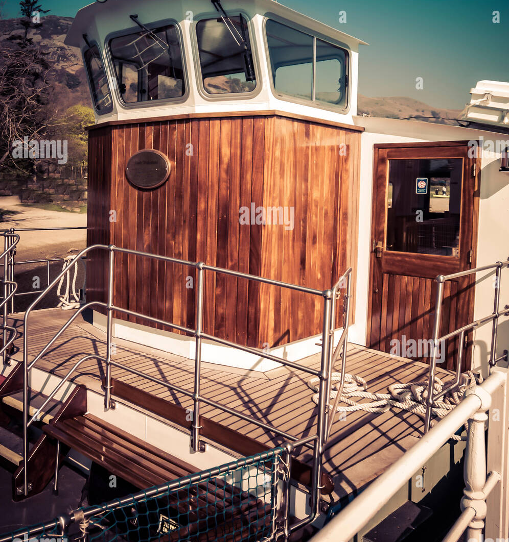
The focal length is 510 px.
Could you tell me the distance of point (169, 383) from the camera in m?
4.79

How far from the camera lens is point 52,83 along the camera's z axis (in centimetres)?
3968

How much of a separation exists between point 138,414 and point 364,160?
3.83m

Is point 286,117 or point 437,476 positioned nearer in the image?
point 437,476

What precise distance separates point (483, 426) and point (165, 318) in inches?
167

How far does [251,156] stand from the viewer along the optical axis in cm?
508

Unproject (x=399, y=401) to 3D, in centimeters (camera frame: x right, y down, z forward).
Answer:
(125, 112, 445)

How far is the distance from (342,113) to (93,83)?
3.05 m

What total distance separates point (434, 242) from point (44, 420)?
4.38 metres

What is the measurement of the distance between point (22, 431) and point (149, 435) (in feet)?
6.26

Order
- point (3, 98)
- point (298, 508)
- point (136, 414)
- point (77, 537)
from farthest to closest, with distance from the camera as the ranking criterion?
point (3, 98) > point (136, 414) > point (298, 508) > point (77, 537)

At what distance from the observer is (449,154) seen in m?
5.42

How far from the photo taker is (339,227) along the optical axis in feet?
19.3

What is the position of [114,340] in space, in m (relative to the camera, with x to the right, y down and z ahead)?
(-1.66, 0.81, 6.18)

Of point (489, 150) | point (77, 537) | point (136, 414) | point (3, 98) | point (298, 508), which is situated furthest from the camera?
point (3, 98)

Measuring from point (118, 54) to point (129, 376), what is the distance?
355cm

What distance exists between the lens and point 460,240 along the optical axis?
18.0ft

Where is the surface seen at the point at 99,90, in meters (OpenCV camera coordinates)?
(-1.89, -2.21, 6.17)

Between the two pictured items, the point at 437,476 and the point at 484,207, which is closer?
the point at 437,476

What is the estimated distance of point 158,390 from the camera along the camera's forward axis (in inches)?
184

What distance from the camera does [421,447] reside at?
58.0 inches

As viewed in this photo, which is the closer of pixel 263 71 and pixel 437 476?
pixel 437 476

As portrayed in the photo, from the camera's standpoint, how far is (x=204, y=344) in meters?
5.62
